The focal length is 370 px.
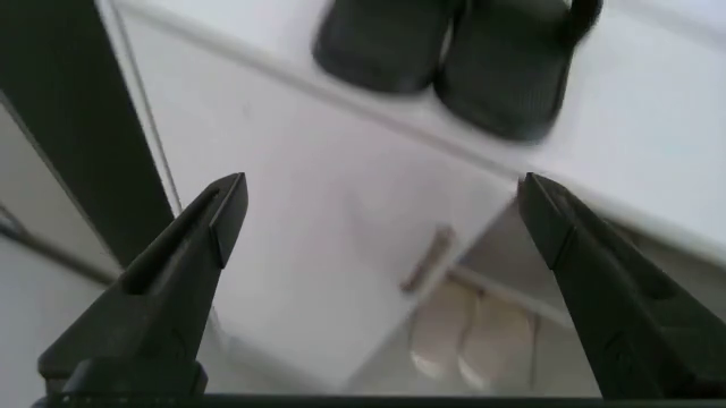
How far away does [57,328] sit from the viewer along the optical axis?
80.5 centimetres

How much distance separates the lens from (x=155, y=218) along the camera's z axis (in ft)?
2.50

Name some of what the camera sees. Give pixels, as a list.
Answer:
- slim handle [425, 260]
